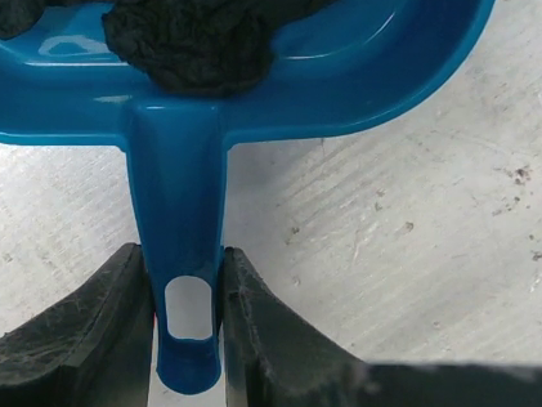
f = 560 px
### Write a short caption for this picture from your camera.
Gripper holding a blue dustpan with crumpled dark material

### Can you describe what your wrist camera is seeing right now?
A blue plastic dustpan is held by its handle between two dark gripper fingers. A crumpled piece of dark material sits in the pan. Below is a pale, scuffed surface with dark specks and marks on it.

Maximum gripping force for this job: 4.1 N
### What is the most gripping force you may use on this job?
4.1 N

### 7 in — is the pan seen at [383, 58] closer than that to the camera? (yes/no)
yes

### For this photo, is point [18, 71] or point [446, 341] closer to the camera?
point [18, 71]

